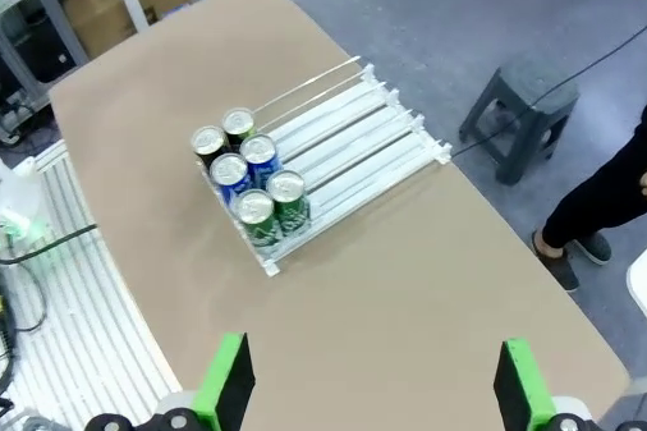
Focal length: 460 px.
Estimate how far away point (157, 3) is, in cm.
183.4
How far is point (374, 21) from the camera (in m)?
2.157
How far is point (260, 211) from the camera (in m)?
0.607
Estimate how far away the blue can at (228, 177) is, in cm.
62.9
